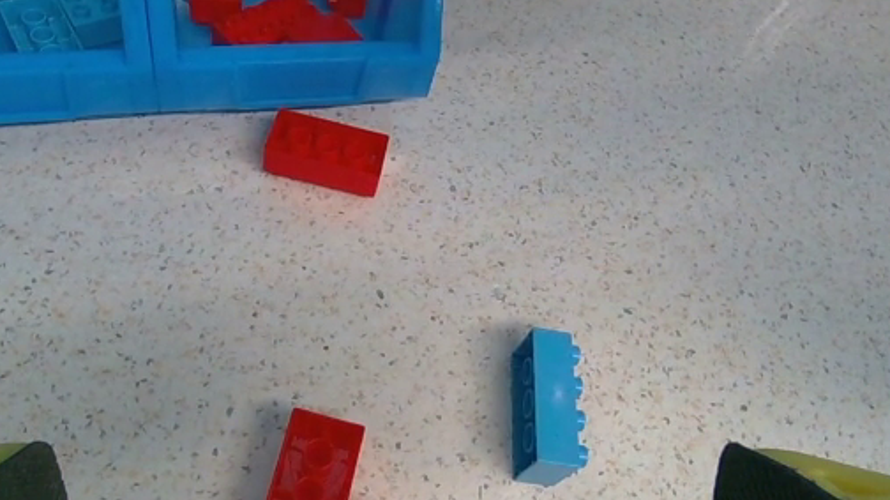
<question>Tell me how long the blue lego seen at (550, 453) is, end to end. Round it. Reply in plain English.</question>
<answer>Best guess, 0.07 m.</answer>
